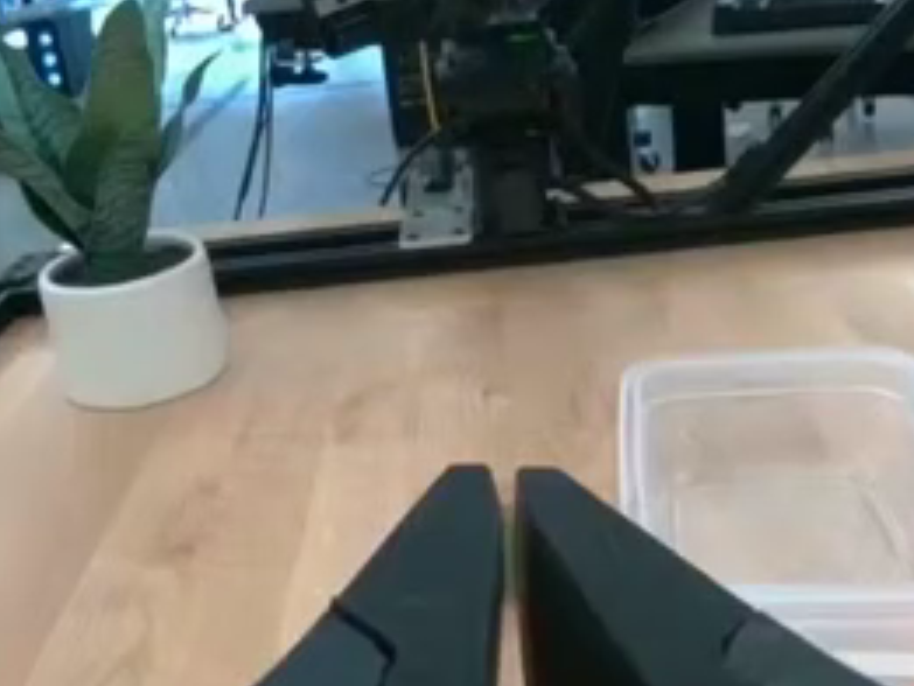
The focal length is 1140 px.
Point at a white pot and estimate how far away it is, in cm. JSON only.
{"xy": [138, 334], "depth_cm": 61.8}
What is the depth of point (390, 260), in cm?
76.9
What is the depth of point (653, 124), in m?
1.132
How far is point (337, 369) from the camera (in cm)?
64.4
